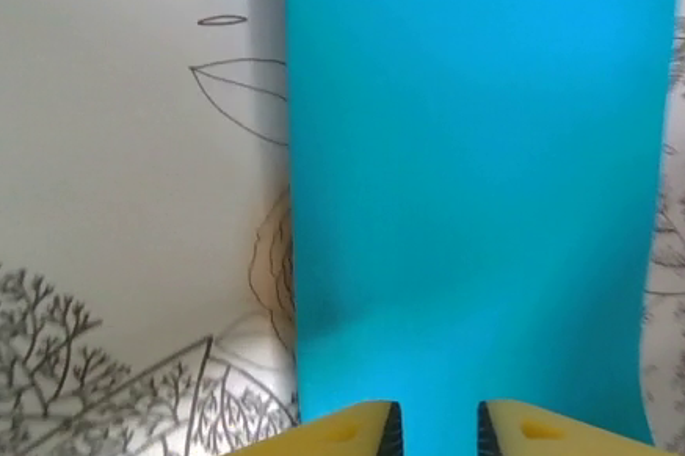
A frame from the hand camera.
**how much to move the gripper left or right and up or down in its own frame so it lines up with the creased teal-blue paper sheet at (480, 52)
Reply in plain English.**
To center the creased teal-blue paper sheet at (480, 52) on the tool axis, the gripper moves 0.9 cm to the right and 4.5 cm up.

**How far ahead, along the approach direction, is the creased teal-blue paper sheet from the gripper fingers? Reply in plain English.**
To be level with the creased teal-blue paper sheet, the gripper must still advance 5.6 cm.

